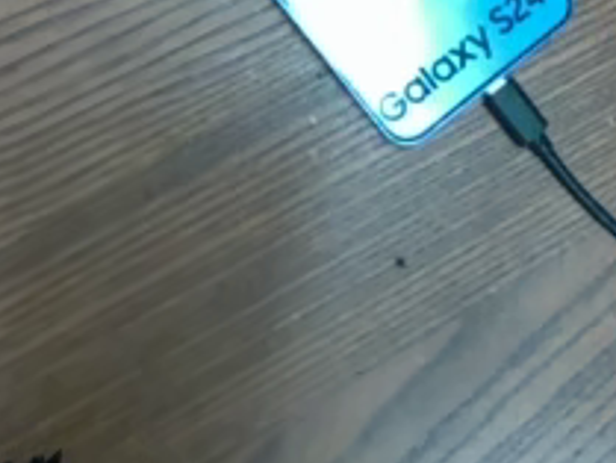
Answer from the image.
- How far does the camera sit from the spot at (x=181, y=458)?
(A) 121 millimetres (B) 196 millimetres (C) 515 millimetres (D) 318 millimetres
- (D) 318 millimetres
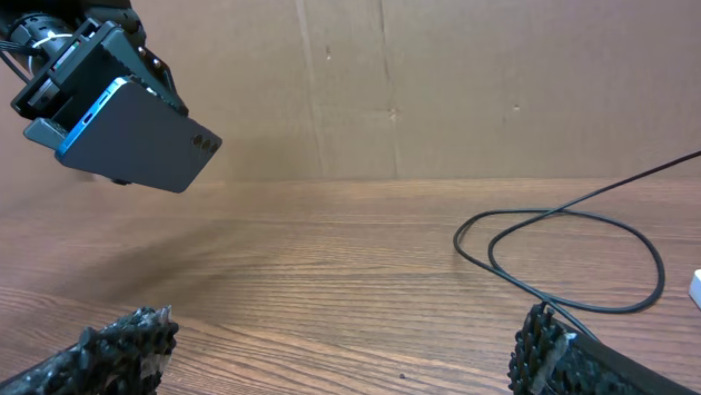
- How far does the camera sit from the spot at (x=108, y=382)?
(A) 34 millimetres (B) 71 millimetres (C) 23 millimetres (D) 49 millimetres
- (B) 71 millimetres
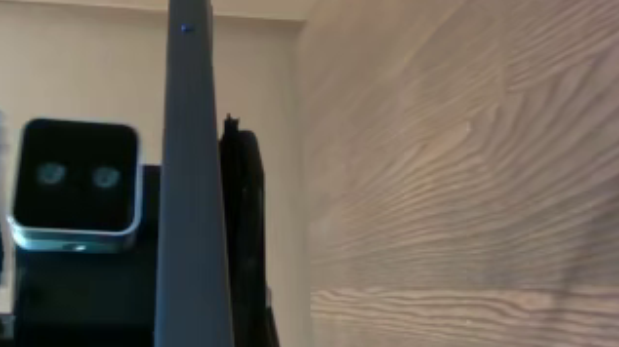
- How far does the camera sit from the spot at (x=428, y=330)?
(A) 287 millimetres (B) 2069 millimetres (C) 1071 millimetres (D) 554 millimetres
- (D) 554 millimetres
